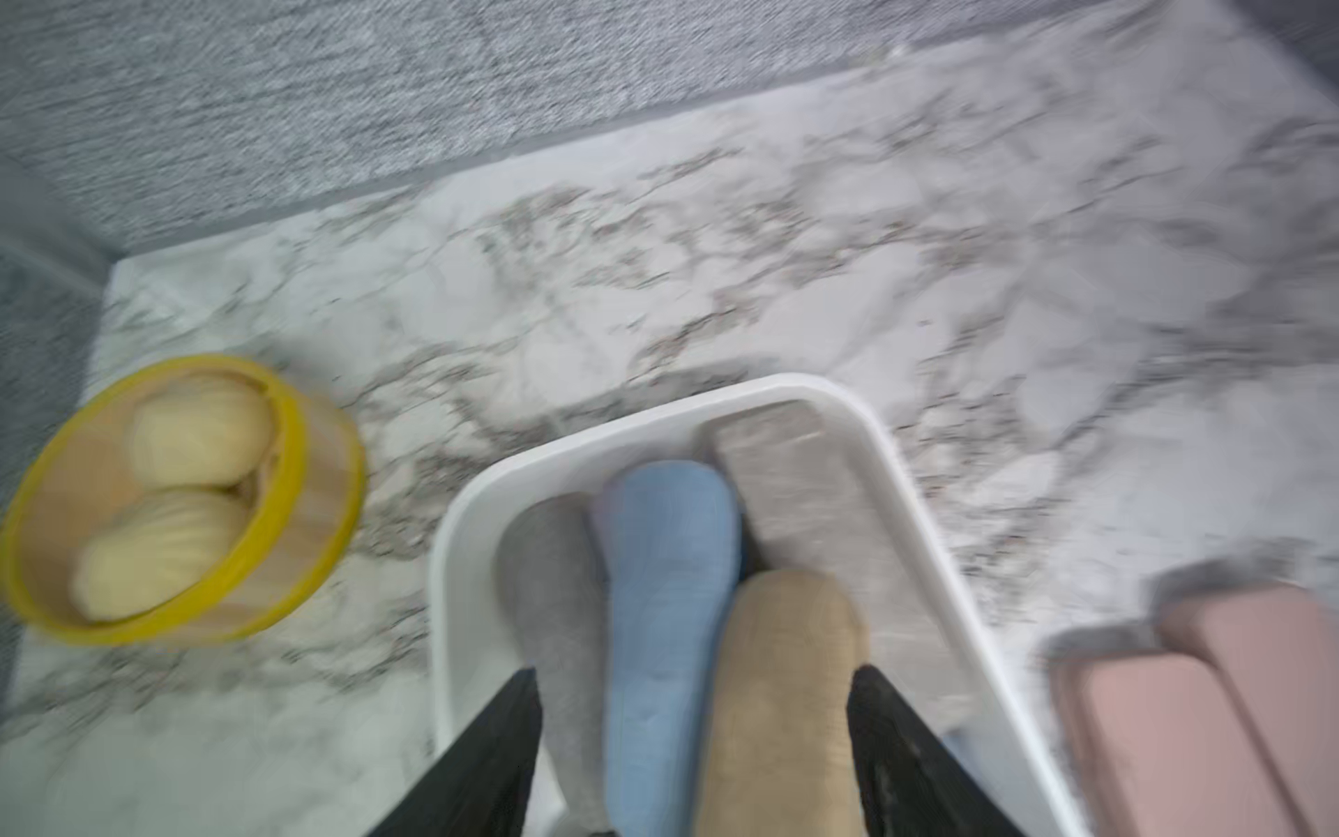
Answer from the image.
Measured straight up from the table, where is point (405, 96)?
It's 3.8 cm up.
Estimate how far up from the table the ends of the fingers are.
The tips are 19.3 cm up.
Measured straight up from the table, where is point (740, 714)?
It's 10.0 cm up.
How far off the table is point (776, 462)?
Its height is 7.1 cm.
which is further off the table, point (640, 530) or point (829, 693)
It's point (829, 693).
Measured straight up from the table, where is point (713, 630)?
Its height is 7.6 cm.
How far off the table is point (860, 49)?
Its height is 0.0 cm.
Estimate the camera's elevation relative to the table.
The camera is at 30.1 cm.
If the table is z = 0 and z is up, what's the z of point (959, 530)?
Its height is 0.0 cm.
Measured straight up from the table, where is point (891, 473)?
Its height is 7.2 cm.
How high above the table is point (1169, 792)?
It's 3.3 cm up.
